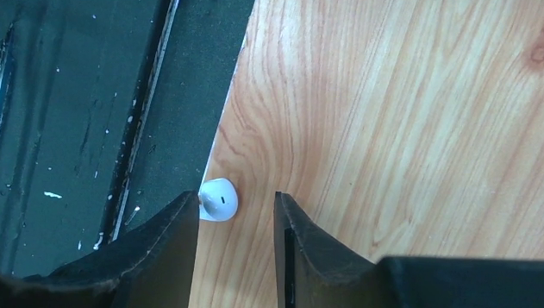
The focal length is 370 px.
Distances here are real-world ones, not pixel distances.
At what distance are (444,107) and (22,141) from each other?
7.36 inches

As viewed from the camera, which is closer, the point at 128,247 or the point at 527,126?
the point at 128,247

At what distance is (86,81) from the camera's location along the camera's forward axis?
161mm

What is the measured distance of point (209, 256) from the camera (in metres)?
0.17

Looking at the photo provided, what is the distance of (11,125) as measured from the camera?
0.16 metres

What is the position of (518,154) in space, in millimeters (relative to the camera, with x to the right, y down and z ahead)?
(100, 0, 156)

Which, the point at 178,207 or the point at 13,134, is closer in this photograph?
the point at 178,207

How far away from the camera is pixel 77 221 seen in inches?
6.63

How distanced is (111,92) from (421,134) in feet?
0.44

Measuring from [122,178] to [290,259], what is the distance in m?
0.11

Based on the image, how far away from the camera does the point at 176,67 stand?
6.39 inches

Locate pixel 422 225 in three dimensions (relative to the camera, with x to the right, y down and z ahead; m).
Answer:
(0.063, 0.030, 0.161)

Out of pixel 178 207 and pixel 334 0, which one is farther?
pixel 334 0

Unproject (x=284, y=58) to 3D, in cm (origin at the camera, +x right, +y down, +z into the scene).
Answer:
(0.5, -4.0, 15.6)

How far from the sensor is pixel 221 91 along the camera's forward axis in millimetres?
162

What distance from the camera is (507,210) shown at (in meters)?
0.16

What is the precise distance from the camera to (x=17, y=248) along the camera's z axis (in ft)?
0.56

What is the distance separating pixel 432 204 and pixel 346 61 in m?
0.07

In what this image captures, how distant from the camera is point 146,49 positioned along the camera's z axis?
6.26 inches

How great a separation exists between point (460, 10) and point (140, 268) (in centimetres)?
15.1

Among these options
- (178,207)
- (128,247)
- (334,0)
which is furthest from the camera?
(334,0)

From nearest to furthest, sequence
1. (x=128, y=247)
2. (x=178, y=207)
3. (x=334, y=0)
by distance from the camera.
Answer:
(x=128, y=247)
(x=178, y=207)
(x=334, y=0)

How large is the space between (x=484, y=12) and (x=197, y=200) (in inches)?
5.35
